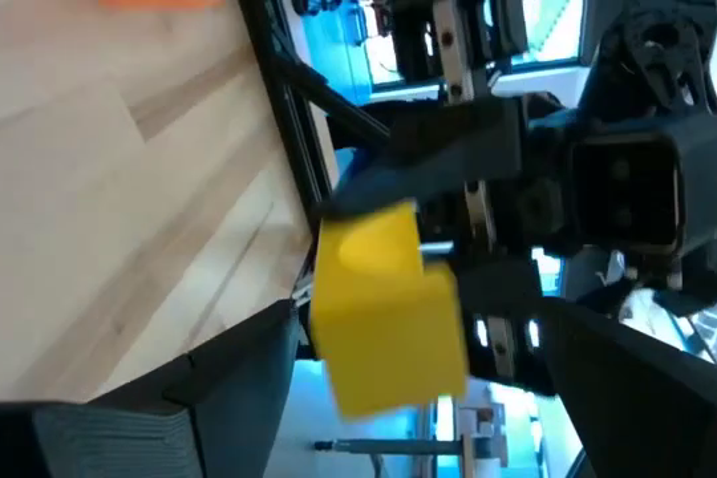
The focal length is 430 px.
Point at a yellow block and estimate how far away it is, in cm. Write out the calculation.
Pixel: (384, 312)
Edge pixels: (311, 325), (456, 294)
Size in the image = sqrt((456 - 311)^2 + (325 - 294)^2) = 148 px
Actual size: about 3.0 cm
Distance from the camera = focal length * actual size / size in the image = 430 * 3.0 / 148 = 8.7 cm
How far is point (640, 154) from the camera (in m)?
0.154
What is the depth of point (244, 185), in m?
0.411
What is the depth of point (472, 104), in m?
0.159
